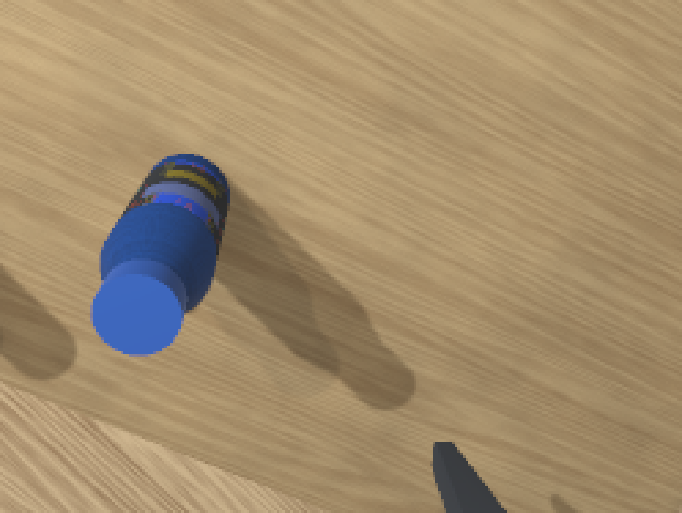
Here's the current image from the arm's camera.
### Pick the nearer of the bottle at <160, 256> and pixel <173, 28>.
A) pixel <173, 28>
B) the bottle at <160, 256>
B

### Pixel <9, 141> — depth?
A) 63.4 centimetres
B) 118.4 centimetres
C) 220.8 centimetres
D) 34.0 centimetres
D

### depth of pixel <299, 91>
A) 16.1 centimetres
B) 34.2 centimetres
B

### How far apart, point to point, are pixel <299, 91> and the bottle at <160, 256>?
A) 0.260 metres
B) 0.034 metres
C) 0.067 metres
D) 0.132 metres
D

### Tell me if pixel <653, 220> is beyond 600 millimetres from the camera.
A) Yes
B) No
B

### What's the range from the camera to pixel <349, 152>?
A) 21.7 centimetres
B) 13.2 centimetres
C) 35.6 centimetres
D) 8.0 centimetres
C

